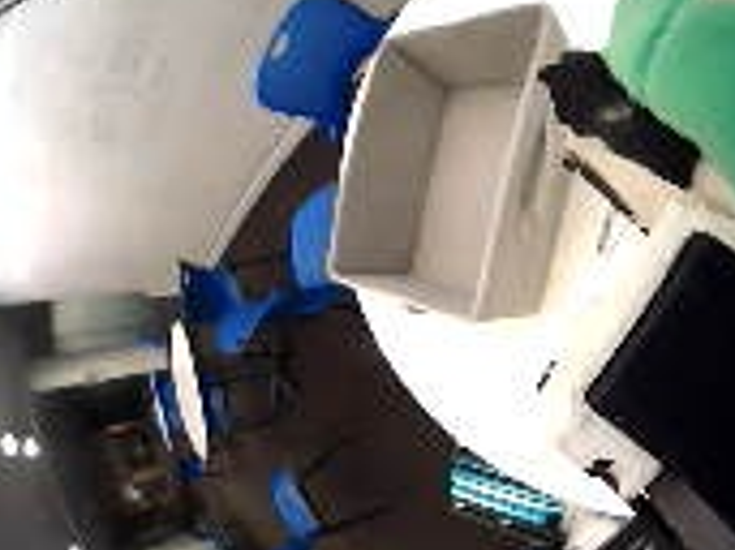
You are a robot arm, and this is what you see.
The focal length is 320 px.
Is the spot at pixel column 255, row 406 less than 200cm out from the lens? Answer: no
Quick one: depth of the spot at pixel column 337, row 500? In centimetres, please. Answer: roughly 209.6cm
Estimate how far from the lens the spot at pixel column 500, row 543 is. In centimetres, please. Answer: roughly 112.5cm
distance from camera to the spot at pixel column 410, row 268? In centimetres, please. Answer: roughly 52.2cm
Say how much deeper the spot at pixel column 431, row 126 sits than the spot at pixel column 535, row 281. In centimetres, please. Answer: roughly 14.9cm
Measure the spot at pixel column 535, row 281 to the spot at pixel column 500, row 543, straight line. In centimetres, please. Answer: roughly 156.8cm
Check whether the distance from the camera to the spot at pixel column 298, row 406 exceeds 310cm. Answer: no
